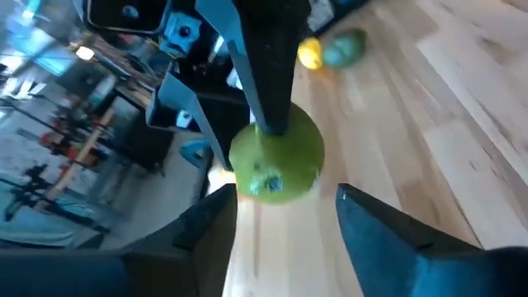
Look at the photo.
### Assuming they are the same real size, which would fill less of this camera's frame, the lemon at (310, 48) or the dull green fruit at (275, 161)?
the lemon

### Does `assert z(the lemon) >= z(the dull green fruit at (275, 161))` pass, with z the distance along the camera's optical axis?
yes

